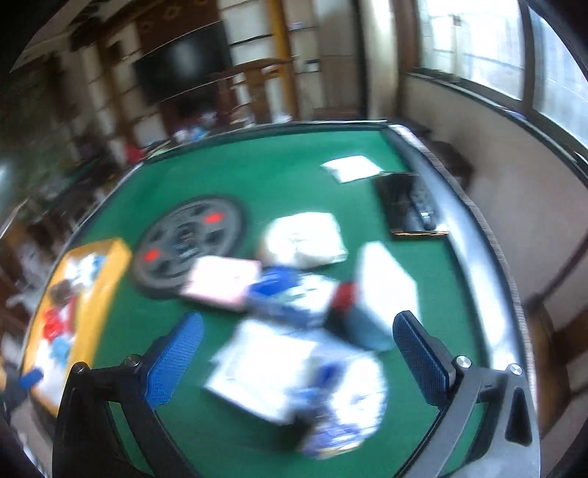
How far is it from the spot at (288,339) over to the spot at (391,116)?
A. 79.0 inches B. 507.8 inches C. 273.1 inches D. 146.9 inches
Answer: A
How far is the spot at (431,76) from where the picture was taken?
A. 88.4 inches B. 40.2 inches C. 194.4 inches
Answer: B
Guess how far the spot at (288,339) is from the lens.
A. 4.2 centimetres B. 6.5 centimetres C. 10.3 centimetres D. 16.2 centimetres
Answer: D
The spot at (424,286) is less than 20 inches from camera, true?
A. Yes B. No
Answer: A
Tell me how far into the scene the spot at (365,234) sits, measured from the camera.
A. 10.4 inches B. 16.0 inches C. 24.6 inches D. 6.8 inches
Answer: A
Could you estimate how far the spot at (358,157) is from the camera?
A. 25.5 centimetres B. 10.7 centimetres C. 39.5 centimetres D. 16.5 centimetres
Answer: C
